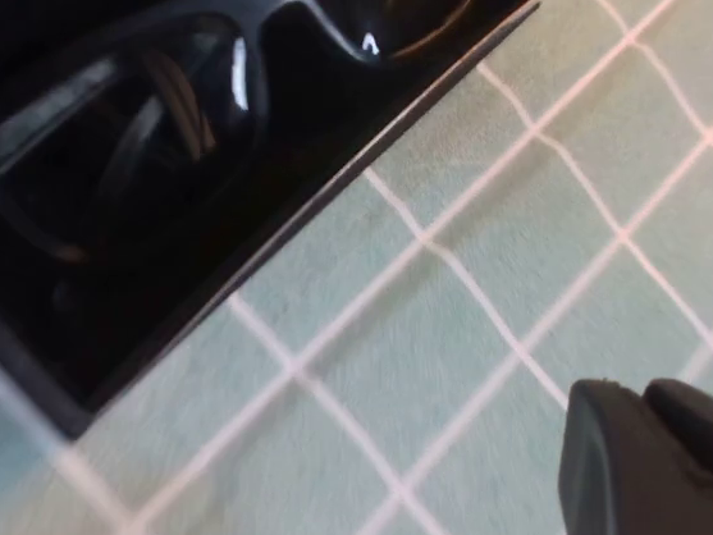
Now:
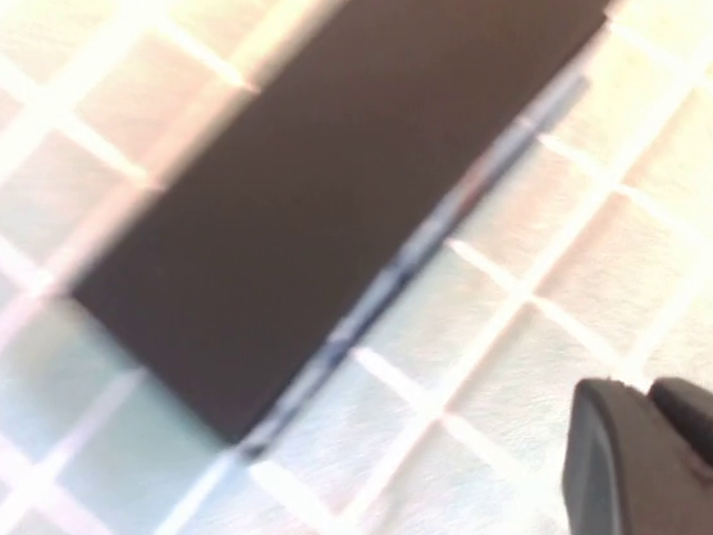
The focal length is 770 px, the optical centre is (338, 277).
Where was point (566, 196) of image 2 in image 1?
[492, 131]
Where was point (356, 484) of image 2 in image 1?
[169, 461]
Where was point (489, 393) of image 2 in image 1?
[365, 360]
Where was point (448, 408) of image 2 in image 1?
[309, 372]
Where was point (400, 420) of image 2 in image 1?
[245, 379]
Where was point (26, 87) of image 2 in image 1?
out of view
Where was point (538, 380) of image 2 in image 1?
[425, 353]
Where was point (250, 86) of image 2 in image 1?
out of view
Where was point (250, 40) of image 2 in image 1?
out of view
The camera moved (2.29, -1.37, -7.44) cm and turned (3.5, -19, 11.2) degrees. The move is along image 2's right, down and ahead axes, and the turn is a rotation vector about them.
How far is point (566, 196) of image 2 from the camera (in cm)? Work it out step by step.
Same point in image 1: (492, 131)
Lens distortion: small
With the camera's turn undone = (492, 131) rotated by (-3.5, 19, -11.2) degrees = (750, 107)
Shift in x = 750 - 566 = 184 px
Pixels from centre = 750 - 338 = 412 px
Depth = (focal length × move right - pixels from centre × move ahead) / shift = (770 × 2.29 - 412 × (-7.44)) / 184 = (1763.3 - (-3065.28)) / 184 = 4828.58 / 184 = 26.2 cm
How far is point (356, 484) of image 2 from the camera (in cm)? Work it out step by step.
Same point in image 1: (169, 461)
Lens distortion: small
With the camera's turn undone = (169, 461) rotated by (-3.5, 19, -11.2) degrees = (469, 514)
Shift in x = 469 - 356 = 113 px
Pixels from centre = 469 - 338 = 131 px
Depth = (focal length × move right - pixels from centre × move ahead) / shift = (770 × 2.29 - 131 × (-7.44)) / 113 = (1763.3 - (-974.64)) / 113 = 2737.94 / 113 = 24.2 cm
